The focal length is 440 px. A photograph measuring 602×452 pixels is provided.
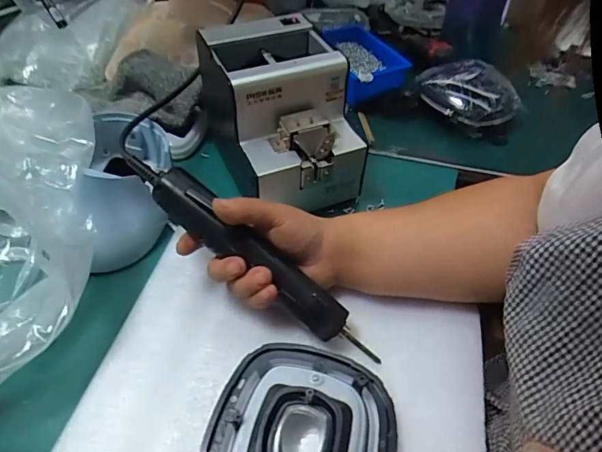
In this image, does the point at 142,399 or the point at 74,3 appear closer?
the point at 142,399

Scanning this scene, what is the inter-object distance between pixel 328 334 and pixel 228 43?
1.026 ft

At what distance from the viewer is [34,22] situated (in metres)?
0.767

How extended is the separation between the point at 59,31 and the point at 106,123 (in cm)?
39.5

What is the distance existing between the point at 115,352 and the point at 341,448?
204 millimetres

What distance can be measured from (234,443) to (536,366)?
20.9 cm

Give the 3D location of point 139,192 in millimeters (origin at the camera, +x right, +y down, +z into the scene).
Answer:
(-157, -32, 425)

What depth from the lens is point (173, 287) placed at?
41.1cm

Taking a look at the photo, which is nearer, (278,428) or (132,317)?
(278,428)

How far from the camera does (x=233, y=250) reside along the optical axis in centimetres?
36.3

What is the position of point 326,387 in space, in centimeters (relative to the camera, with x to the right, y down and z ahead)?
(1.9, 11.9, 32.3)

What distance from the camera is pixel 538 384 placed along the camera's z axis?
0.901 feet

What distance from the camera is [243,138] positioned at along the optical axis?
0.442 metres

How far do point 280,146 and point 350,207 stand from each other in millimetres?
113

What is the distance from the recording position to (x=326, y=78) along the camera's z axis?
439mm

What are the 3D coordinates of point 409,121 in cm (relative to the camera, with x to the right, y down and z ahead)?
(14.8, -14.3, 60.2)

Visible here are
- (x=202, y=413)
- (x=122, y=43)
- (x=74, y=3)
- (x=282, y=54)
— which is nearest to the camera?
(x=202, y=413)

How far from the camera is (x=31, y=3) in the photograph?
0.791 m

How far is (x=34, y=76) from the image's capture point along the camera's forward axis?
666 mm

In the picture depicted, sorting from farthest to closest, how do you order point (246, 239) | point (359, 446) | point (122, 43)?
point (122, 43)
point (246, 239)
point (359, 446)

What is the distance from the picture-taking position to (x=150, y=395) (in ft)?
1.146

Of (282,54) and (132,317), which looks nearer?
(132,317)

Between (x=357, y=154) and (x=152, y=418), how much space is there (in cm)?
30.4
